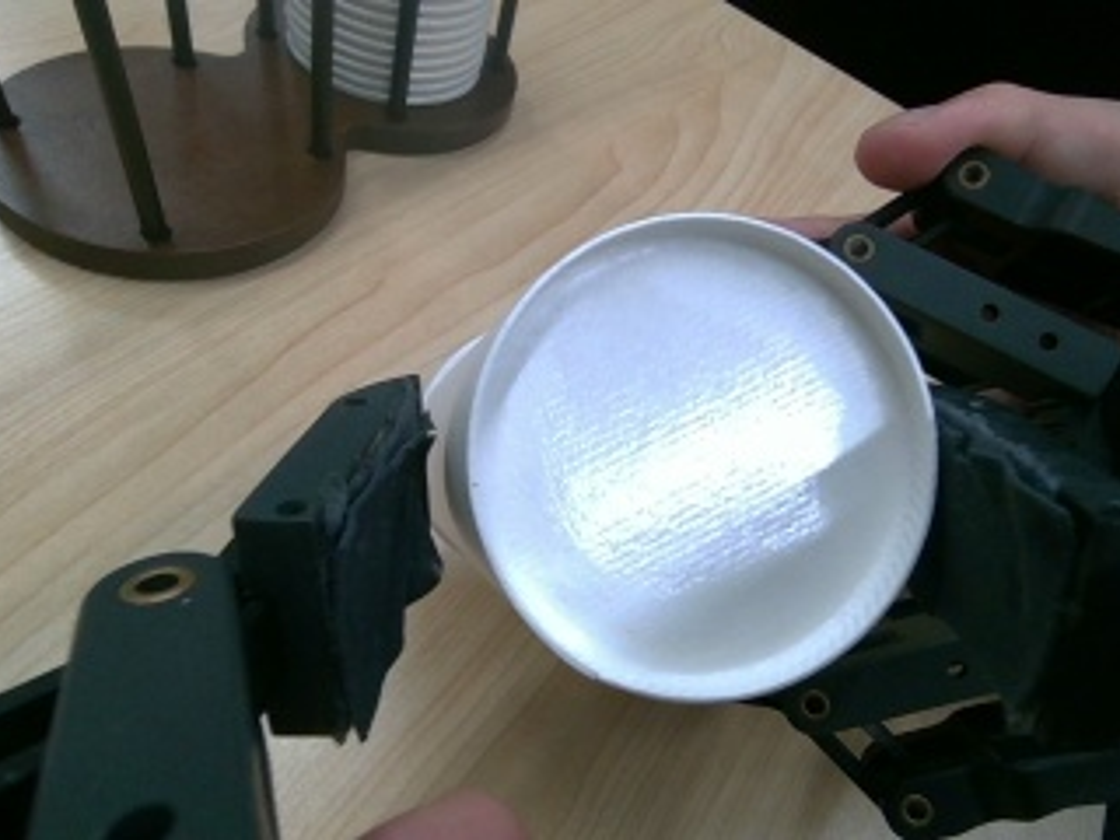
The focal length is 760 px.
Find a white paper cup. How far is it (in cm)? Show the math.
Position in the image: (684, 460)
Opposite edges: (528, 626), (867, 287)
Apparent size = sqrt((867 - 528)^2 + (626 - 287)^2) = 479 px
Real size ≈ 5.8 cm
Depth = focal length * real size / apparent size = 760 * 5.8 / 479 = 9.2 cm
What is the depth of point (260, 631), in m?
0.072
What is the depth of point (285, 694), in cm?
7.5
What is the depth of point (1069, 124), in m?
0.130
